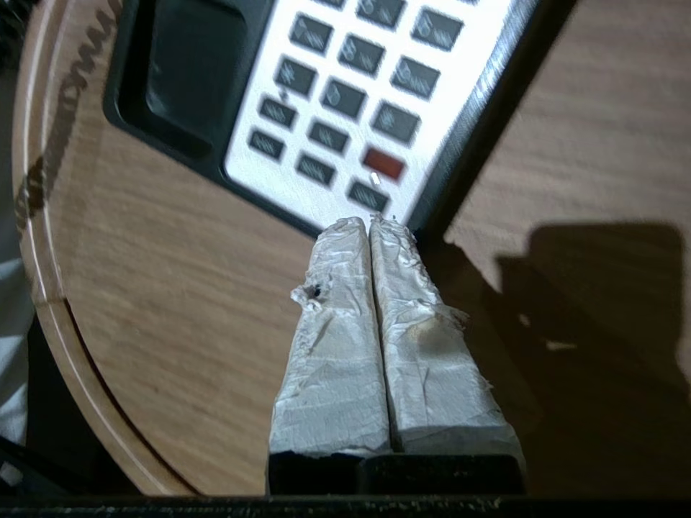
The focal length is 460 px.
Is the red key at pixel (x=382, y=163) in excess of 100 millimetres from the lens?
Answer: Yes
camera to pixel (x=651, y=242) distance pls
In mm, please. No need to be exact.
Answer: 159 millimetres
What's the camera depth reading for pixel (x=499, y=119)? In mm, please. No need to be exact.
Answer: 168 millimetres
